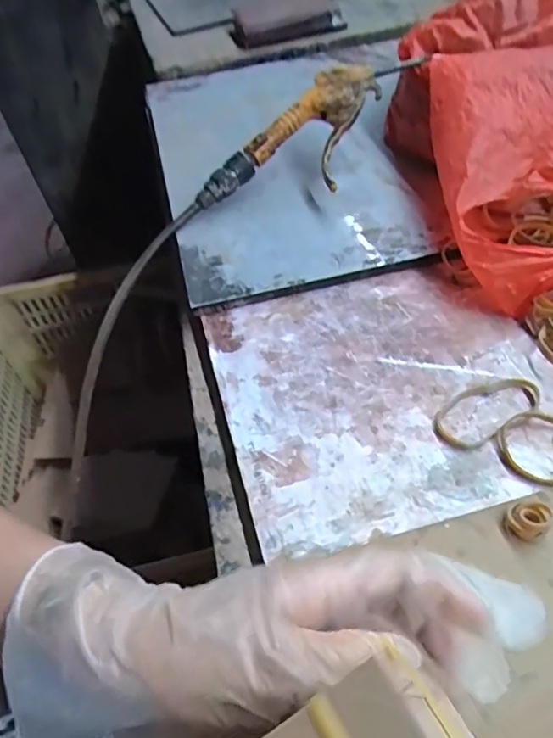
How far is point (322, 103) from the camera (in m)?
0.464
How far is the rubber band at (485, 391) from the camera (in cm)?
35.5
